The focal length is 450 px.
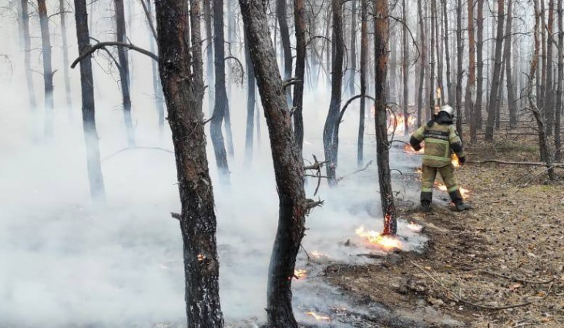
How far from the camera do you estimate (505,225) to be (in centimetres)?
807

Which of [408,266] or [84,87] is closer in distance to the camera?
[408,266]

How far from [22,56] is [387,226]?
31.5 m

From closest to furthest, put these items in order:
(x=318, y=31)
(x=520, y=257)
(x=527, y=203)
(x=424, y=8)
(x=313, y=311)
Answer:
(x=313, y=311) < (x=520, y=257) < (x=527, y=203) < (x=424, y=8) < (x=318, y=31)

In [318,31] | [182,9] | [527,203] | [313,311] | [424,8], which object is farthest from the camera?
[318,31]

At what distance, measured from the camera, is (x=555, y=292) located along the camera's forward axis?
5.40 meters

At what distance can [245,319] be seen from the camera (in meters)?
4.61

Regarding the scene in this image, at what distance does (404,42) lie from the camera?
22.6 meters

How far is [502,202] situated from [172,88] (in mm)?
8363

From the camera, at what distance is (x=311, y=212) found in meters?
9.34

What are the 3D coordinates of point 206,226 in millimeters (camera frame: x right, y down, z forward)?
(-624, 515, 3692)

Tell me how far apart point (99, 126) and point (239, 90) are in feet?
47.6

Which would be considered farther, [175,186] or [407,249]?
[175,186]

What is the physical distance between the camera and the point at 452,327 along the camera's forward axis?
472cm

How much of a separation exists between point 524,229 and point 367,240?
8.71 feet

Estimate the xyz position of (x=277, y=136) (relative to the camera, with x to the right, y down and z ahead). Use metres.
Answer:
(-0.04, -0.24, 3.93)

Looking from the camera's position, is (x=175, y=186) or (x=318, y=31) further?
(x=318, y=31)

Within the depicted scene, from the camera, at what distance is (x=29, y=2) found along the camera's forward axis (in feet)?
52.2

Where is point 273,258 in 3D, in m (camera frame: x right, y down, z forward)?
(-0.08, 0.88, 4.21)

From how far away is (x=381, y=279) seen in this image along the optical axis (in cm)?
610

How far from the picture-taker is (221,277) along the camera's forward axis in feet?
19.9

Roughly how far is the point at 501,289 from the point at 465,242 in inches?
78.0

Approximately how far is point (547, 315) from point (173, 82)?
4454mm
